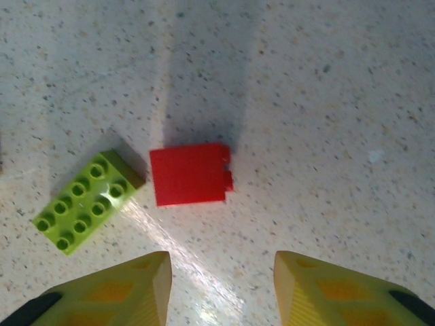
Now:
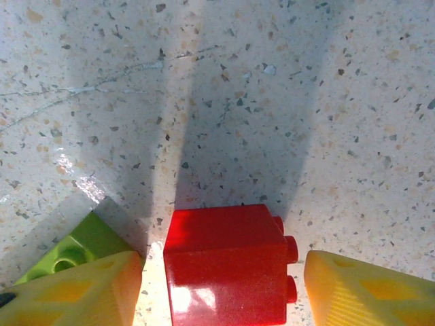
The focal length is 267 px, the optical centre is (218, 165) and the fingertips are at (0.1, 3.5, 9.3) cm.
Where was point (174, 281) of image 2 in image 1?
[156, 173]
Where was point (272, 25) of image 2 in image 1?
[215, 28]
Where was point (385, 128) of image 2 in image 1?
[296, 86]
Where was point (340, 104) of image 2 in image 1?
[264, 72]
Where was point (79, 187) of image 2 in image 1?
[105, 133]
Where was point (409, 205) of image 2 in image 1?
[323, 140]
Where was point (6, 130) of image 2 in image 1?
[64, 99]
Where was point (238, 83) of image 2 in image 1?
[198, 63]
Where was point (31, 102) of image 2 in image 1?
[79, 81]
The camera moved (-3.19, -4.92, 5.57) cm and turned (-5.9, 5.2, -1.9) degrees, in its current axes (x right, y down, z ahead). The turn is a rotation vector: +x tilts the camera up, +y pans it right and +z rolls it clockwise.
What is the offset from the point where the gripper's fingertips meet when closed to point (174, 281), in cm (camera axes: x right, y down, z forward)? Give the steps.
Same point in image 1: (156, 173)
Lens distortion: small
Corrected for the turn = (156, 173) rotated by (5.9, -5.2, 1.9) degrees = (130, 143)
Shift in y = 143 − 281 = -138 px
Pixels from centre = 143 − 165 = -22 px
Depth = (focal length × move down − pixels from centre × move ahead) ÷ shift = (267 × (-4.92) − (-22) × 5.57) ÷ (-138) = (-1313.64 − (-122.54)) ÷ (-138) = -1191.1 ÷ (-138) = 8.6 cm
Right of the camera = (x − centre x) × depth ÷ focal length = (174 − 218) × 8.6 ÷ 267 = -1.4 cm
Down from the camera = (y − centre y) × depth ÷ focal length = (281 − 165) × 8.6 ÷ 267 = 3.7 cm
Offset = (right, down, depth) − fingertips = (-1.4, 3.7, 8.6) − (0.1, 3.5, 9.3) = (-1.5, 0.2, -0.7) cm
Between the fingers? yes
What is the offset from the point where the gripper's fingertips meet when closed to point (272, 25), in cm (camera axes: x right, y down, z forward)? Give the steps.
Same point in image 1: (215, 28)
Lens distortion: small
Corrected for the turn = (215, 28) rotated by (5.9, -5.2, 1.9) degrees = (195, -10)
Shift in x = 195 − 272 = -77 px
Pixels from centre = 195 − 218 = -23 px
Depth = (focal length × move right − pixels from centre × move ahead) ÷ shift = (267 × (-3.19) − (-23) × 5.57) ÷ (-77) = (-851.73 − (-128.11)) ÷ (-77) = -723.62 ÷ (-77) = 9.4 cm
Right of the camera = (x − centre x) × depth ÷ focal length = (272 − 218) × 9.4 ÷ 267 = 1.9 cm
Down from the camera = (y − centre y) × depth ÷ focal length = (25 − 165) × 9.4 ÷ 267 = -4.9 cm
Offset = (right, down, depth) − fingertips = (1.9, -4.9, 9.4) − (0.1, 3.5, 9.3) = (1.8, -8.4, 0.1) cm
Between the fingers? no
